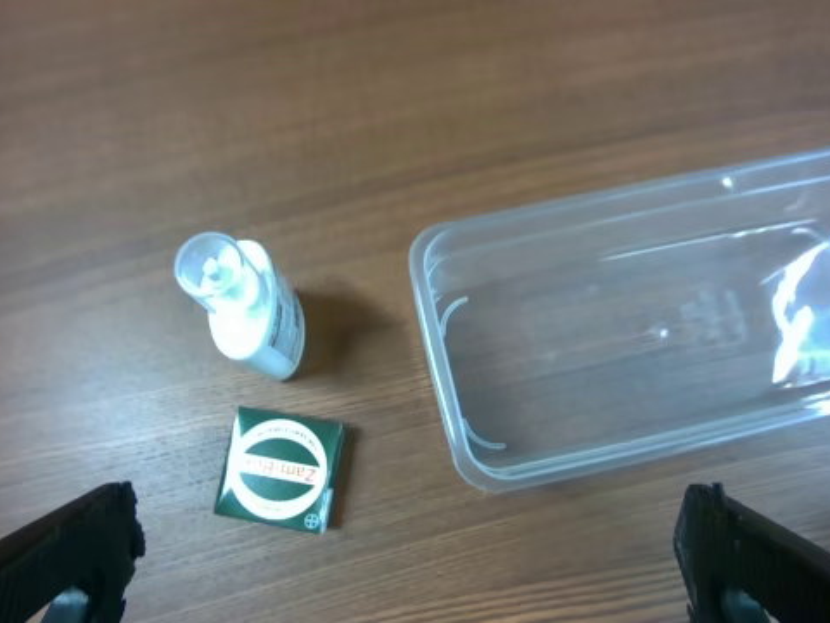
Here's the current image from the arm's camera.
How much jaw opening does the green Zam-Buk box require? Answer in cm. Roughly is fine.

6

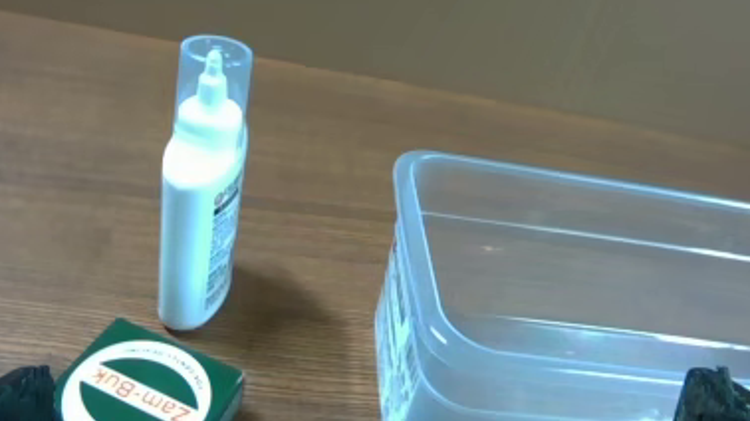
How much jaw opening does the white bottle require? Answer in cm. Roughly is fine.

3

